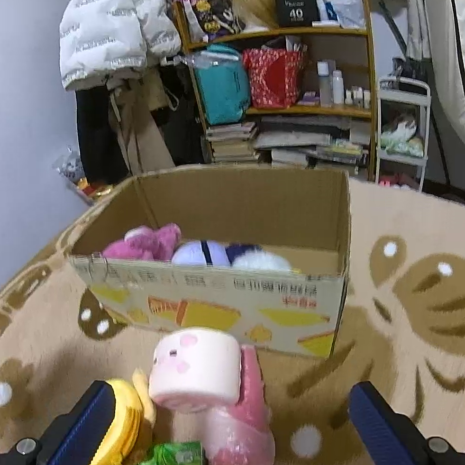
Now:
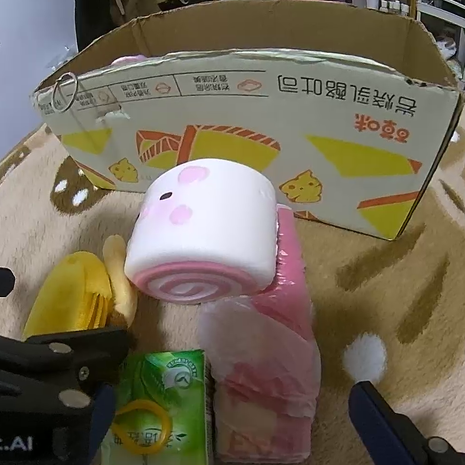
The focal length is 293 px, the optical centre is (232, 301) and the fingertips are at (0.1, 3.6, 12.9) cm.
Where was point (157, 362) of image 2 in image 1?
[172, 449]
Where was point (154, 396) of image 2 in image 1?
out of view
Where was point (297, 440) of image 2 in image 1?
out of view
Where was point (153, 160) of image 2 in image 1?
[159, 313]
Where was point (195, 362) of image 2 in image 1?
[195, 448]
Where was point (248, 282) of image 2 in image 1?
[224, 402]
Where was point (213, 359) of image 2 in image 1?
[205, 446]
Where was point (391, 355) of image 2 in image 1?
[324, 437]
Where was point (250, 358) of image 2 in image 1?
[228, 445]
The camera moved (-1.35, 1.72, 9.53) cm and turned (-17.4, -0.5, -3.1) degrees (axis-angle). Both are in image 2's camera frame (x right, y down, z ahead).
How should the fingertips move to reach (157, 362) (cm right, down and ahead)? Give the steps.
Match in image 1: (172, 449)
Lens distortion: too large to triangulate
Depth: about 13.3 cm
Right of the camera: about -3.5 cm
Down from the camera: about 2.9 cm
Offset = (right, down, depth) - fingertips = (-3.5, 2.9, 13.3) - (0.1, 3.6, 12.9) = (-3.6, -0.7, 0.4) cm
If I closed now, would that point be between the fingertips? maybe
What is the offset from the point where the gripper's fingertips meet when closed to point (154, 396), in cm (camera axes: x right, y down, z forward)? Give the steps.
Match in image 1: out of view, so can't triangulate
Depth: about 12.5 cm
Right of the camera: about -3.5 cm
Down from the camera: about 4.3 cm
Offset = (right, down, depth) - fingertips = (-3.5, 4.3, 12.5) - (0.1, 3.6, 12.9) = (-3.6, 0.7, -0.4) cm
If I closed now, would that point be between the fingertips? maybe
